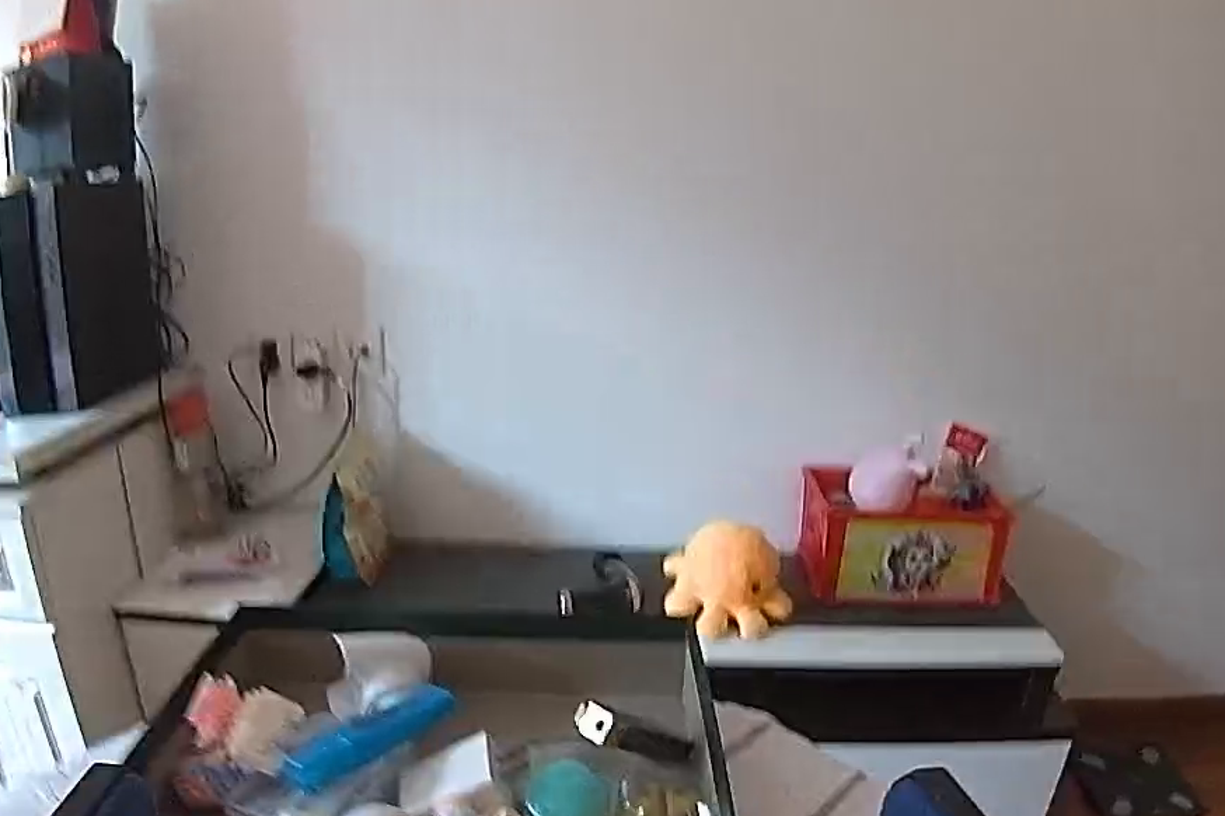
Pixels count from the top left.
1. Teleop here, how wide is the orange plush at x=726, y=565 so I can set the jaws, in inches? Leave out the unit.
6.2
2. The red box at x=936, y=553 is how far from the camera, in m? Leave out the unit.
1.238
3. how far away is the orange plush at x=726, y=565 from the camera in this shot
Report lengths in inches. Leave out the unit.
47.8
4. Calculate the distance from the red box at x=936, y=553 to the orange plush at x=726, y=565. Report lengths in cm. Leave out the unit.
35.8
